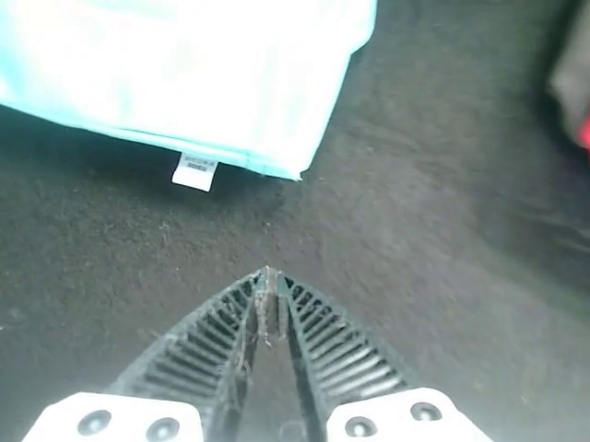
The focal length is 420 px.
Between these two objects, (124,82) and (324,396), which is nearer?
(324,396)

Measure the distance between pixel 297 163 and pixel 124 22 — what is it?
8.8cm

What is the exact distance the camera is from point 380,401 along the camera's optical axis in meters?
0.078

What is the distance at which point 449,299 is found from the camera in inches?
7.23

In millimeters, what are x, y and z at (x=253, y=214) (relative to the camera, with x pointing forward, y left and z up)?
(175, 15, 0)

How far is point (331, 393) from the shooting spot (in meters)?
0.084

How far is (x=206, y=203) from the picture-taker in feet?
0.569

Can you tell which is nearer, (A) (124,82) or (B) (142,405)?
(B) (142,405)

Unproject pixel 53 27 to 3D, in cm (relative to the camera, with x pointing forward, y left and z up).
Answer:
(16.5, 9.3, 7.4)

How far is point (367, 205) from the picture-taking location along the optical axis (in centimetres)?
18.0

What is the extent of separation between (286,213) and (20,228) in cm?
10.6

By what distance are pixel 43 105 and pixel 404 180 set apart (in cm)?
14.9

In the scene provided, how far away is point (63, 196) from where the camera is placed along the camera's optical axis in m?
0.169

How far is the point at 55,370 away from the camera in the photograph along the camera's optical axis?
0.168 meters

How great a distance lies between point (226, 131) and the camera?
0.163m

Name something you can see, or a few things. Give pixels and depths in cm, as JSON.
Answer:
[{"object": "teal shirt", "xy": [184, 65], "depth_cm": 16.6}, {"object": "white tag", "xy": [197, 172], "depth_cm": 17.5}]

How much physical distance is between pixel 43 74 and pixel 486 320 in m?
0.210

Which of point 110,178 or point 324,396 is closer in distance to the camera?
point 324,396
